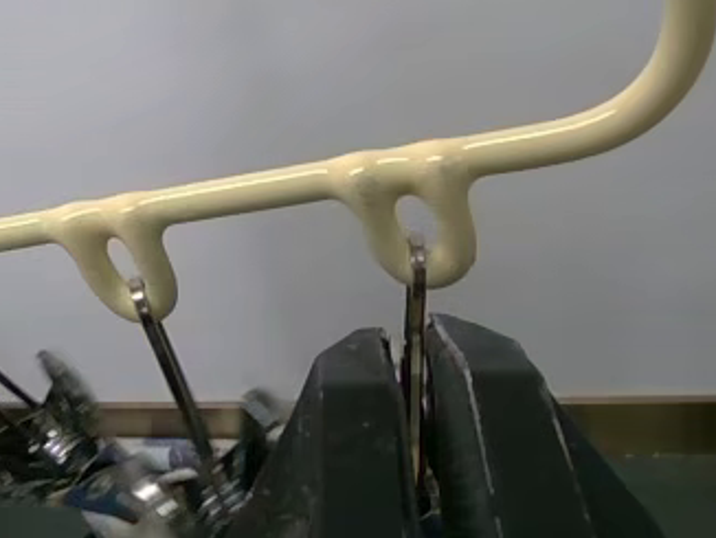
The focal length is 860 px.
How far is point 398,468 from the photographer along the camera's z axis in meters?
0.070

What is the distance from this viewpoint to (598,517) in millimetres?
68

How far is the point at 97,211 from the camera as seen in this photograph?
0.480 ft

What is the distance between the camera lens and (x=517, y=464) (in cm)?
7.1

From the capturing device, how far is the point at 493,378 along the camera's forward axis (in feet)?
0.268

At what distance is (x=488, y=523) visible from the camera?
0.220 ft

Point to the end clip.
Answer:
(411,330)

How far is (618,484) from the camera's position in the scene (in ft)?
0.237

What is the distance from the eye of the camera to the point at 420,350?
9.2 centimetres
